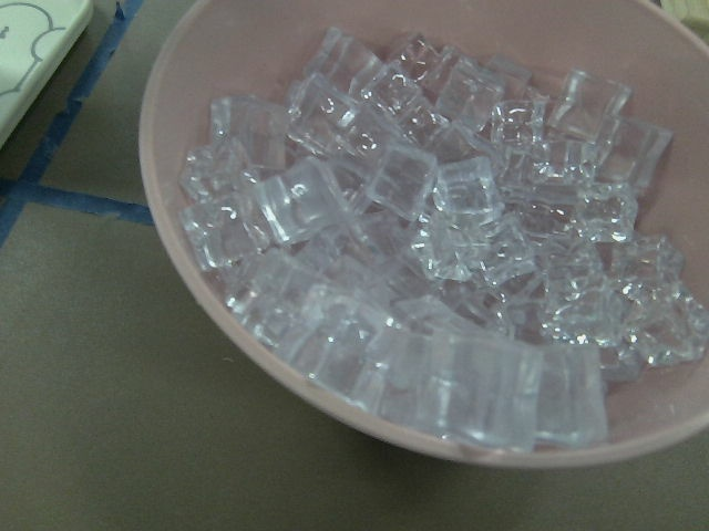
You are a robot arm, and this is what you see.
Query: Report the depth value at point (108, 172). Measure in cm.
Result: About 25.2 centimeters from the camera.
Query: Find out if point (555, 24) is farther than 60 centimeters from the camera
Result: No.
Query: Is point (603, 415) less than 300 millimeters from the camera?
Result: Yes.
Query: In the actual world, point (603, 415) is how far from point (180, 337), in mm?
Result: The distance is about 161 millimeters.
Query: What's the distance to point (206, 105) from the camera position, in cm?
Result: It's roughly 18.7 centimeters from the lens.
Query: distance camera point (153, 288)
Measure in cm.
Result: Depth: 22.6 centimeters.
